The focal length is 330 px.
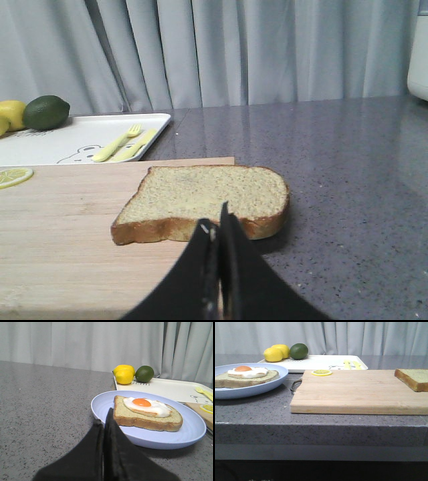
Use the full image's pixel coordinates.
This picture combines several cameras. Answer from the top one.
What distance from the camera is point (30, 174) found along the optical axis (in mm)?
405

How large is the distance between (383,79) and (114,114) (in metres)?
0.593

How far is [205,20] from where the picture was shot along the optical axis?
69.4cm

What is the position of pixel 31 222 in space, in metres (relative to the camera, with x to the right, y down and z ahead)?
(-0.166, 0.065, 0.305)

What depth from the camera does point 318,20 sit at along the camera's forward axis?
65.4cm

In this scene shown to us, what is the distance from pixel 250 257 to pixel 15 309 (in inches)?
7.87

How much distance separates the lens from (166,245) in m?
0.261

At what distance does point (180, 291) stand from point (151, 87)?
2.383 ft

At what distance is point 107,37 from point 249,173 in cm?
55.7

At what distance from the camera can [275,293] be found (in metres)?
0.069

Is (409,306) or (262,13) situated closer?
(409,306)

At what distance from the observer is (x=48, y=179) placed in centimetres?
39.5

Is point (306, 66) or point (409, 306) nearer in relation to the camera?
point (409, 306)

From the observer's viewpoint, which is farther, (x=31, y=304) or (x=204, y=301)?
(x=31, y=304)

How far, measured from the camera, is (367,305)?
0.209 metres

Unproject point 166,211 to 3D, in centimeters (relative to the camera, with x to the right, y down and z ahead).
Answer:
(-3.8, 4.9, 27.1)

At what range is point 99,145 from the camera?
54.4 cm

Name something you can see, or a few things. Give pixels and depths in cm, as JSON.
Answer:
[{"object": "bread", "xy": [208, 198], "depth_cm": 28.8}]
